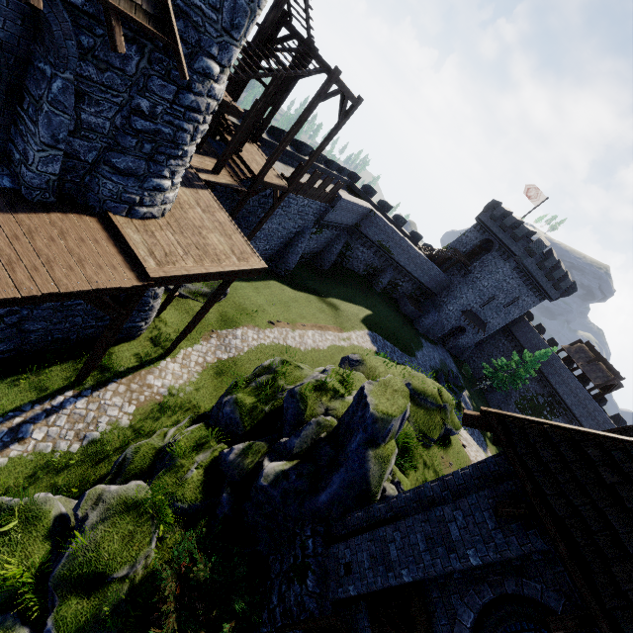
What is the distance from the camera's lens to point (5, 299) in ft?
19.0

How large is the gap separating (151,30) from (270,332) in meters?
15.3

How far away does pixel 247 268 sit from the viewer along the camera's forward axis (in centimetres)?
1159

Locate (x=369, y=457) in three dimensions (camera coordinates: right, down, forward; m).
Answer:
(1.44, 3.84, 8.62)

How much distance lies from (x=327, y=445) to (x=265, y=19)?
15740mm

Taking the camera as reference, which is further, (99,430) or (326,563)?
(99,430)

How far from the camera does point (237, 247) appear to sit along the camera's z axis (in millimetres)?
12062

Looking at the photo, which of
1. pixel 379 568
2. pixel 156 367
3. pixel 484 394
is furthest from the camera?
pixel 484 394

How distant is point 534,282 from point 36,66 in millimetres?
46051

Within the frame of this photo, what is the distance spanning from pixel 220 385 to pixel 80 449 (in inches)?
228

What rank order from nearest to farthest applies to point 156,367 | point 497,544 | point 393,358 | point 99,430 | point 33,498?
point 497,544, point 33,498, point 99,430, point 156,367, point 393,358

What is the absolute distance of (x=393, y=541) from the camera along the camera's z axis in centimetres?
672

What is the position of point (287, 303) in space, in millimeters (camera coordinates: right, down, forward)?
(-2417, -1106, 26219)

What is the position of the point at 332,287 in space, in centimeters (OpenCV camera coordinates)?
(176, -315, 3416)

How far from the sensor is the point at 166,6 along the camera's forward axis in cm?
580

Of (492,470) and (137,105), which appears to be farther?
(137,105)

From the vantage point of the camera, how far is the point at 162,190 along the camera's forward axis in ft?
30.7

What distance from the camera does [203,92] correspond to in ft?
25.9

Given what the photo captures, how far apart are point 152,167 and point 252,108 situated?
6.69 meters

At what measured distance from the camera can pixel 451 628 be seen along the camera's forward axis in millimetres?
5602

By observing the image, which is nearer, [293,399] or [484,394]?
[293,399]

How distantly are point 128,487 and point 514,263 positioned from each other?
41.8 m

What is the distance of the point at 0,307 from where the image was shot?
593cm
